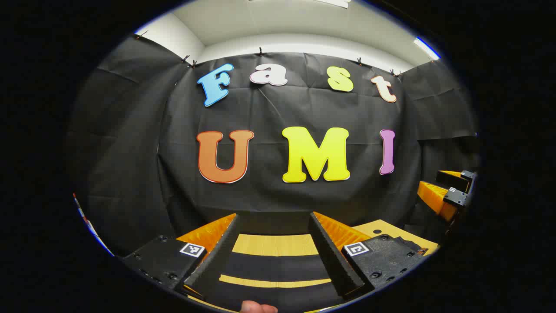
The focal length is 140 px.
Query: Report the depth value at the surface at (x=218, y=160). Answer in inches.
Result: 27.1 in
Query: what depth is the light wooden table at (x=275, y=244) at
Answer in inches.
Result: 21.9 in
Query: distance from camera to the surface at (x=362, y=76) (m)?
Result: 0.716 m
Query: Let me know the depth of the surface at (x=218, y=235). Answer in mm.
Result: 92 mm
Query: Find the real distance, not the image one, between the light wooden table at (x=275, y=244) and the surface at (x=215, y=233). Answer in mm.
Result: 613 mm
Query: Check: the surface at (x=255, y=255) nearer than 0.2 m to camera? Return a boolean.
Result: false
